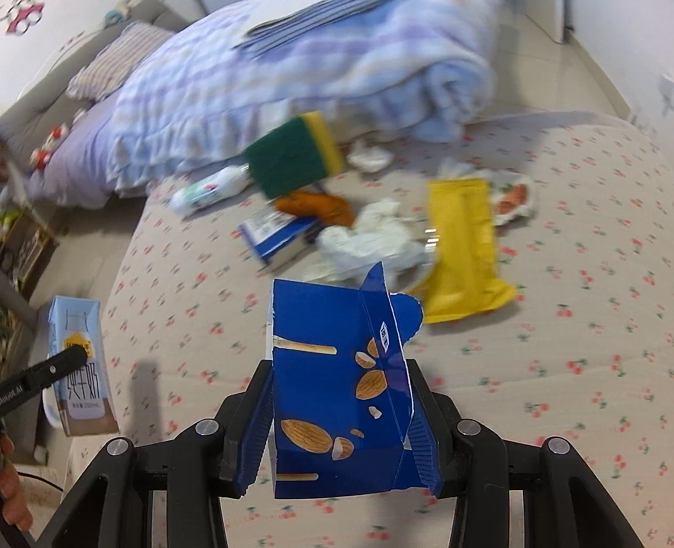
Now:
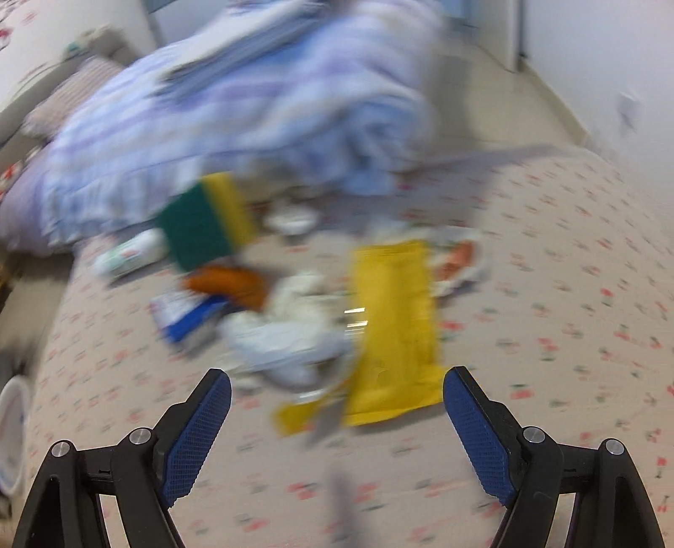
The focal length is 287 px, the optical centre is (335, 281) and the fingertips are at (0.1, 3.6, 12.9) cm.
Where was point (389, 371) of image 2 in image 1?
[459, 280]
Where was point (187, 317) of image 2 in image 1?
[274, 238]
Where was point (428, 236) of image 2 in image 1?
[489, 177]
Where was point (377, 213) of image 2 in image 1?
[444, 156]
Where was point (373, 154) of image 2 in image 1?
[445, 106]
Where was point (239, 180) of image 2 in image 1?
[327, 122]
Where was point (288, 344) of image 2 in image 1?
[379, 250]
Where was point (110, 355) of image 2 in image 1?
[190, 278]
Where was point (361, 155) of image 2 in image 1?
[435, 106]
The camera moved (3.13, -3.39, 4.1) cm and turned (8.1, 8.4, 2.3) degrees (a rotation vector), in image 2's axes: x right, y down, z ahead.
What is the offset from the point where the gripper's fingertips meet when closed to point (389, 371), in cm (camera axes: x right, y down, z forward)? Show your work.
Match in image 1: (459, 280)
Lens distortion: too large to triangulate
Depth ≈ 16.2 cm
Right of the camera ≈ 3.2 cm
Down from the camera ≈ 5.3 cm
From the fingertips = (right, down, depth) - fingertips = (3.2, 5.3, 16.2) - (0.1, 3.6, 12.9) = (3.1, 1.7, 3.3) cm
Would closing now pinch that exact spot? no
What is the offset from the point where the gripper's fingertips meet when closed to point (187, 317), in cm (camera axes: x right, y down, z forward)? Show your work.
Match in image 1: (274, 238)
Lens distortion: too large to triangulate
Depth ≈ 20.8 cm
Right of the camera ≈ -12.0 cm
Down from the camera ≈ 2.9 cm
From the fingertips = (right, down, depth) - fingertips = (-12.0, 2.9, 20.8) - (0.1, 3.6, 12.9) = (-12.1, -0.7, 7.9) cm
Would closing now pinch that exact spot? no
